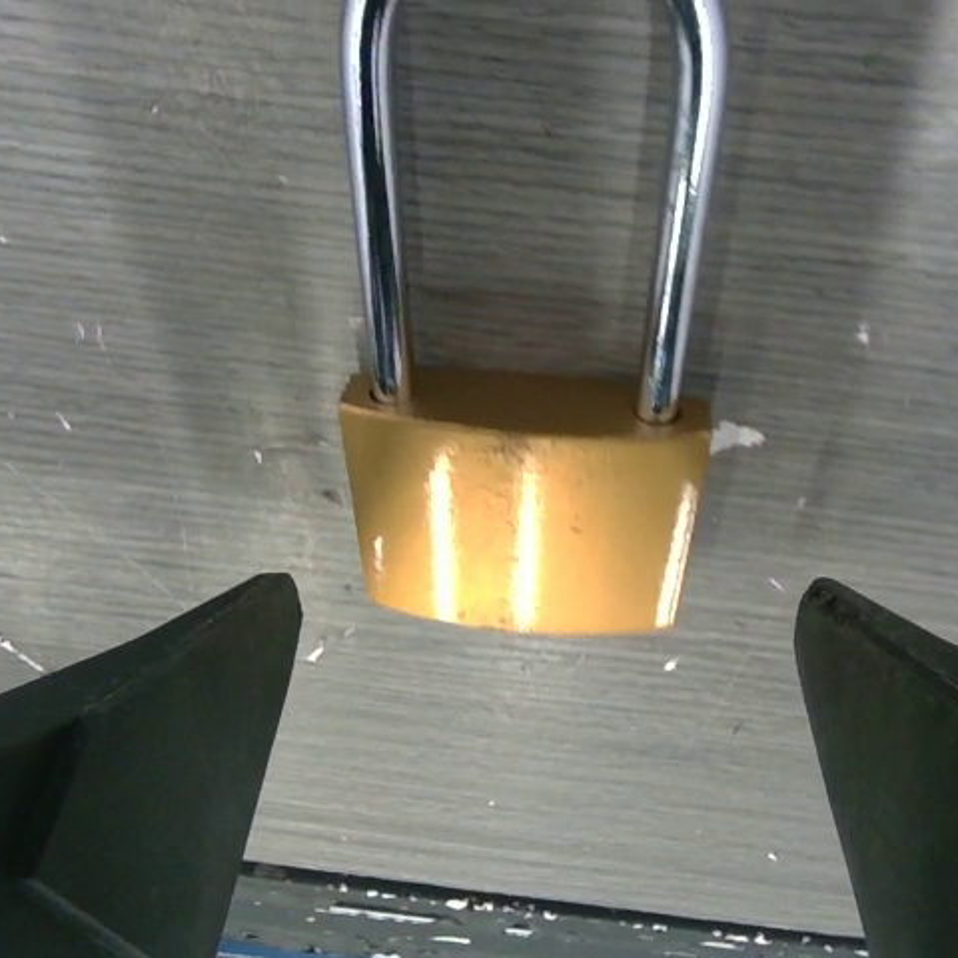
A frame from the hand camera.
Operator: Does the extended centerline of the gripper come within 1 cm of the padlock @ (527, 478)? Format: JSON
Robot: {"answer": false}
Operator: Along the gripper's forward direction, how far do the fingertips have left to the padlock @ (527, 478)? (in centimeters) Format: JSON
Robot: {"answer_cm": 0.7}
